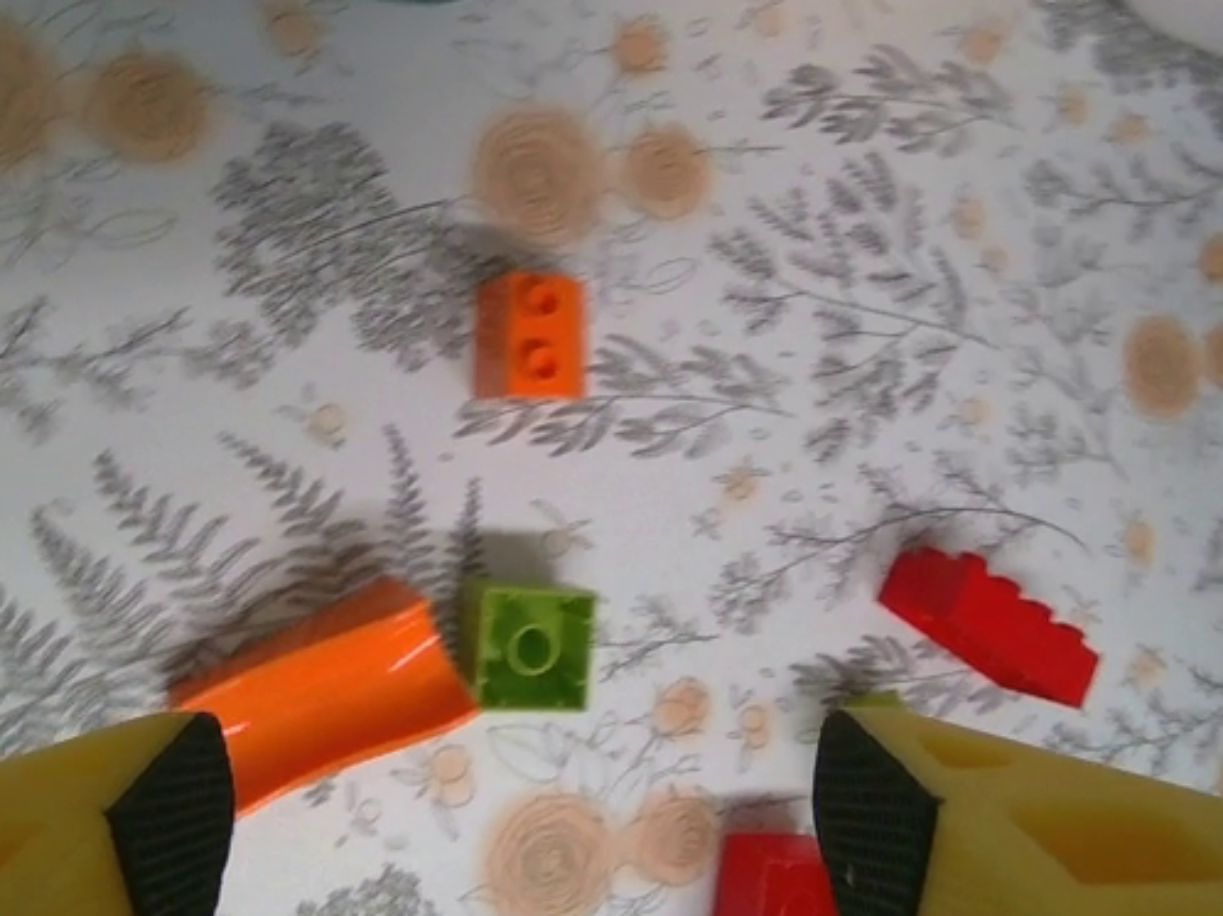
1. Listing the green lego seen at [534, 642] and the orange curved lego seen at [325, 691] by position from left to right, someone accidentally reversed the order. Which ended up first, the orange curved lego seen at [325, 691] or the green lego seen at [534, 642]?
the green lego
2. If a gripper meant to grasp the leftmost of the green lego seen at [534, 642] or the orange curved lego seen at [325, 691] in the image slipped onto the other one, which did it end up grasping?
the green lego
